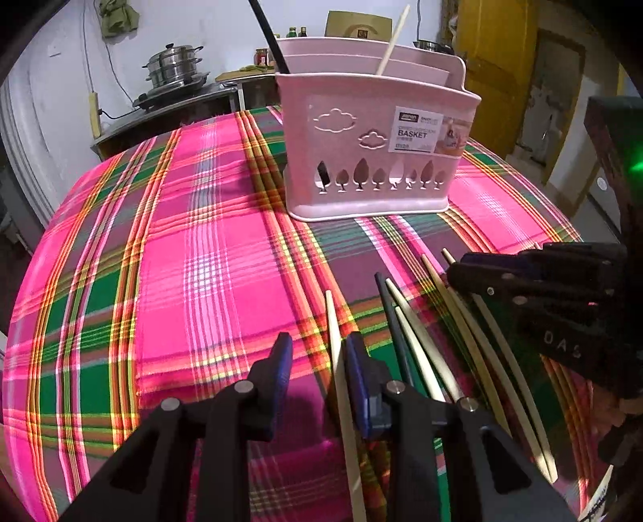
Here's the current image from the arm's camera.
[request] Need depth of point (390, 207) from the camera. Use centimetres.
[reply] 18.7 cm
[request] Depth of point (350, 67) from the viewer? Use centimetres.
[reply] 12.8 cm
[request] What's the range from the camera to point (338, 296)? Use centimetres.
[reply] 14.4 cm
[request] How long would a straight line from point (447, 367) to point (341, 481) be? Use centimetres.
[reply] 8.0 cm
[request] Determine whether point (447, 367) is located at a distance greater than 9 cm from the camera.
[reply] Yes
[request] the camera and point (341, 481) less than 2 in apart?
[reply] No
